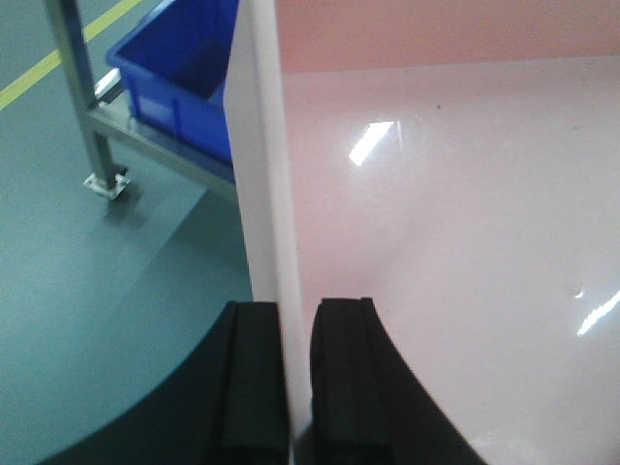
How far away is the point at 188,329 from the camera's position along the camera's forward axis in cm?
114.1

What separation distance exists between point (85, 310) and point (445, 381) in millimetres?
1085

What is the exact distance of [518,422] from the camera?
21.5cm

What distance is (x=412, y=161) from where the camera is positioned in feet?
0.702

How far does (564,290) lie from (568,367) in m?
0.036

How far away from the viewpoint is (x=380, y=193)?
211 millimetres

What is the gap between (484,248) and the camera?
218 millimetres

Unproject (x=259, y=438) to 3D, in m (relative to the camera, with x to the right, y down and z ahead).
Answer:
(-0.006, 0.035, 0.073)

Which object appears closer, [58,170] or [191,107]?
[191,107]

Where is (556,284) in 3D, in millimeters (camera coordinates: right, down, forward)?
(121, 34, 226)

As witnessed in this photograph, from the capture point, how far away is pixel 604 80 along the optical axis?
0.795ft

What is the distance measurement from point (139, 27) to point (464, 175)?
93.4 centimetres

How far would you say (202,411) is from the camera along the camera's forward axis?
0.235ft

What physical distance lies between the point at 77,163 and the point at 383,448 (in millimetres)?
1425

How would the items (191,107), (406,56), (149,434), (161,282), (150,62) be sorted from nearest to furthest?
(149,434) → (406,56) → (191,107) → (150,62) → (161,282)

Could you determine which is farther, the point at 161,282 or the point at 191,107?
the point at 161,282

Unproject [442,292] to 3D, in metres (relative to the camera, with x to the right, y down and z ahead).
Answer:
(0.064, 0.036, 0.213)

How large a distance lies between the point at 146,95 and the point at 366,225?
2.864ft

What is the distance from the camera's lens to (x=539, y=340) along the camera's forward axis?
222 mm

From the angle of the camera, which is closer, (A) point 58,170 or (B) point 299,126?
(B) point 299,126

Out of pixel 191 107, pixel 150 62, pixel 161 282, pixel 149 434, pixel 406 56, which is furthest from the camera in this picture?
pixel 161 282

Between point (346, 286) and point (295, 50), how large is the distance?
100 mm

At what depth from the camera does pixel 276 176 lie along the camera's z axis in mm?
113
